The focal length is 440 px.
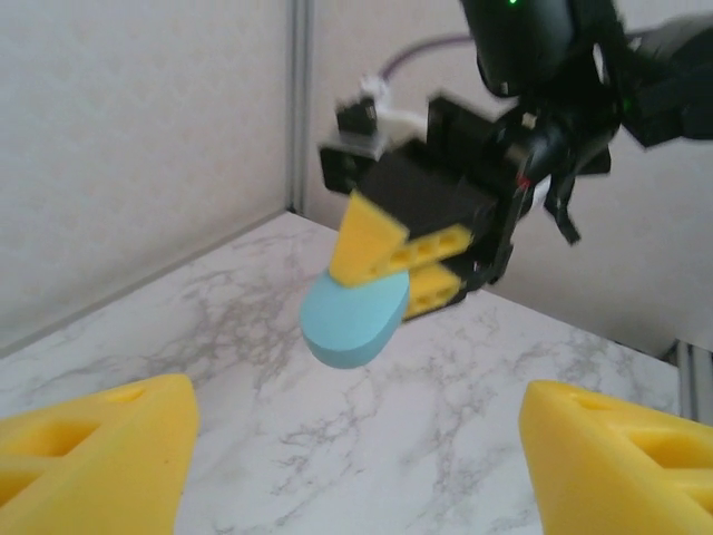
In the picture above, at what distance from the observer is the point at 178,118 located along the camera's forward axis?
0.63 metres

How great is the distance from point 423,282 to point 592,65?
165 millimetres

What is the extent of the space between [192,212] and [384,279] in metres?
0.61

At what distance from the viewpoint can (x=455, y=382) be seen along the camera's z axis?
543 mm

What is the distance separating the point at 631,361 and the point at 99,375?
2.278ft

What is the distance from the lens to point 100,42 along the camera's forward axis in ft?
1.64

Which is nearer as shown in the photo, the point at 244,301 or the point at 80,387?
the point at 80,387

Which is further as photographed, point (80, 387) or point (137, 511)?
point (80, 387)

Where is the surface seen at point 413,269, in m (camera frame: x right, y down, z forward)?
(0.031, 0.001, 0.230)

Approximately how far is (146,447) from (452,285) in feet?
0.58

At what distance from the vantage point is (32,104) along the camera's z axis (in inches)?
18.34

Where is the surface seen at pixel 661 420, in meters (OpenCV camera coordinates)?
(0.049, 0.025, 0.069)

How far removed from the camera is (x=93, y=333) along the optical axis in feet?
1.81

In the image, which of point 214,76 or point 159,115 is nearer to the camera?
point 159,115

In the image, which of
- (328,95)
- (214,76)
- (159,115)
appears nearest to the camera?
(159,115)

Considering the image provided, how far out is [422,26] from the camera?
2.179 feet

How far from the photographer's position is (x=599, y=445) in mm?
64

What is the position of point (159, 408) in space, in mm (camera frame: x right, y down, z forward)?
(-34, 25, 76)

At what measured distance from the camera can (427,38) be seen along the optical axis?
2.197ft

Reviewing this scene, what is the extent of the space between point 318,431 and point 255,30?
61.3 cm

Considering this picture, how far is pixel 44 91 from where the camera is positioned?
47.0cm

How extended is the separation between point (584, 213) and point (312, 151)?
51.0 centimetres

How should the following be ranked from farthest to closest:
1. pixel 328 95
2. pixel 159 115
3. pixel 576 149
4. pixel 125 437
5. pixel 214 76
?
pixel 328 95
pixel 214 76
pixel 159 115
pixel 576 149
pixel 125 437
